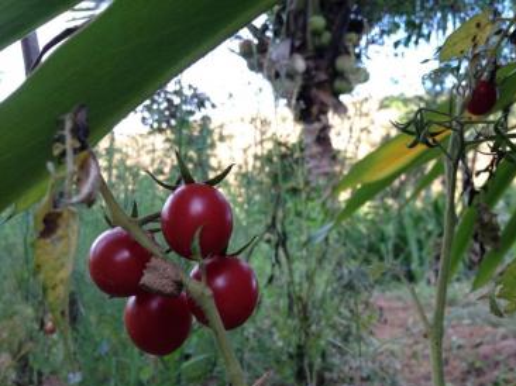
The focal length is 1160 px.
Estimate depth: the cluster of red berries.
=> 304 millimeters
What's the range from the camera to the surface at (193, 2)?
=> 335 millimeters
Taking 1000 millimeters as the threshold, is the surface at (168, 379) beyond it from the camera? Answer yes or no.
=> no
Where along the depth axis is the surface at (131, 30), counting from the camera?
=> 320 millimeters
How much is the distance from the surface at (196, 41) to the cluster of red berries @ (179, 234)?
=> 69 millimeters
